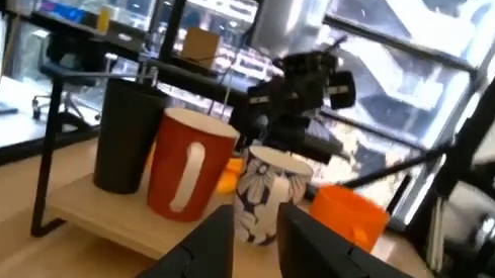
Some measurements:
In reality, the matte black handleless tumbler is 6.1 centimeters wide.
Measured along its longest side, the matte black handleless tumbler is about 14.3 centimeters.
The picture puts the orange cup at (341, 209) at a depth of 37.6 centimeters.
